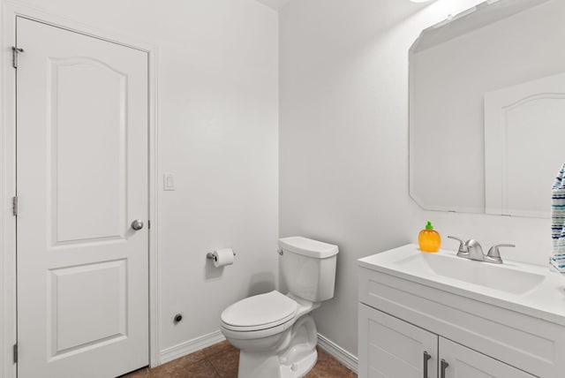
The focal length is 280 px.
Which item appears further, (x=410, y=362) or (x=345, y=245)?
(x=345, y=245)

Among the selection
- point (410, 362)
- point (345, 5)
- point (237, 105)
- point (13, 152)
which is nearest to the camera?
point (410, 362)

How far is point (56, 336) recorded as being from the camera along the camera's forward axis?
1485 mm

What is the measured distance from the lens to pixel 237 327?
1409 mm

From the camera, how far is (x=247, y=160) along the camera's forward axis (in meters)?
2.18

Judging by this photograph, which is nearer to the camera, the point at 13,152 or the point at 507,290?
the point at 507,290

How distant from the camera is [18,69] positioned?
1.38 m

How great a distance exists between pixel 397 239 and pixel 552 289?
68 cm

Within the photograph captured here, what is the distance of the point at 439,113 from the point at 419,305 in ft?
2.96

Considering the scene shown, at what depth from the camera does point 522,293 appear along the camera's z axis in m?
0.98

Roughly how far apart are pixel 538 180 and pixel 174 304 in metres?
2.03

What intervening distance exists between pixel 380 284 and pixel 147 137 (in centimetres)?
157

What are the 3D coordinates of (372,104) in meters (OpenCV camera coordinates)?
(0.53, -0.49, 1.62)

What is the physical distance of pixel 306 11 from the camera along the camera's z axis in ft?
6.74

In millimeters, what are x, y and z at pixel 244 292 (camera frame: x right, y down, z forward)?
(-294, 812, 2168)

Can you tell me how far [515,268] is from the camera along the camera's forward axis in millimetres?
1027

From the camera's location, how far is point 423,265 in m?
1.25

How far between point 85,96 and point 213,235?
44.8 inches

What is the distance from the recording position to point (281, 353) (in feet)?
5.30

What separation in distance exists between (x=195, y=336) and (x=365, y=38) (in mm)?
2235

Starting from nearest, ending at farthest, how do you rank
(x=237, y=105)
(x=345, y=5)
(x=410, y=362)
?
(x=410, y=362), (x=345, y=5), (x=237, y=105)

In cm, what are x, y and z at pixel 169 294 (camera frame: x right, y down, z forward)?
(-74, 69, 182)
